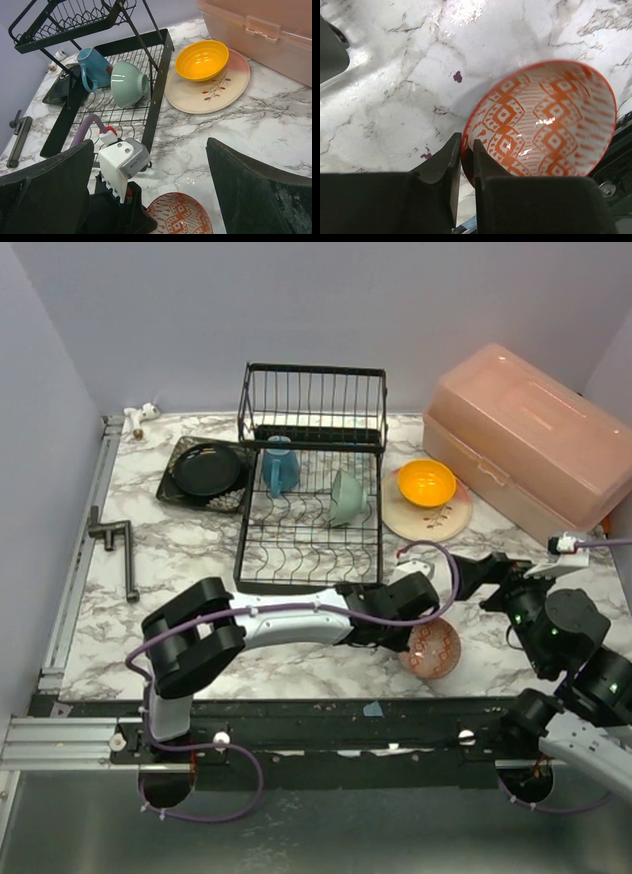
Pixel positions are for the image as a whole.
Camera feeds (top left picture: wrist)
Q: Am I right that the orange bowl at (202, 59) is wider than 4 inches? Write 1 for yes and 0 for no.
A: 1
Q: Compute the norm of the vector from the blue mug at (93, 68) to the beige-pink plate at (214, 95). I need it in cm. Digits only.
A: 34.4
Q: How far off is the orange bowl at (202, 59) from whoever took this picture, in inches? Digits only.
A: 19.1
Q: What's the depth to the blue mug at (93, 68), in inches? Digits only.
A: 21.5
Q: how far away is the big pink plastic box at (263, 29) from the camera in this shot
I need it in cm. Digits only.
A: 34.7
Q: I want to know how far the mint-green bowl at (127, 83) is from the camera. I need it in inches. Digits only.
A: 17.5
